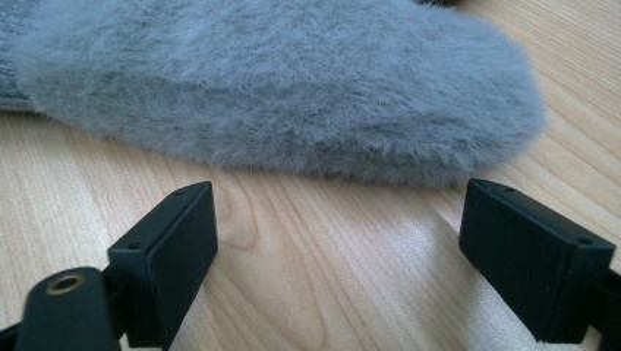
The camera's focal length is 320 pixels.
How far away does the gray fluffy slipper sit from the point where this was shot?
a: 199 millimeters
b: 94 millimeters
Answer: b
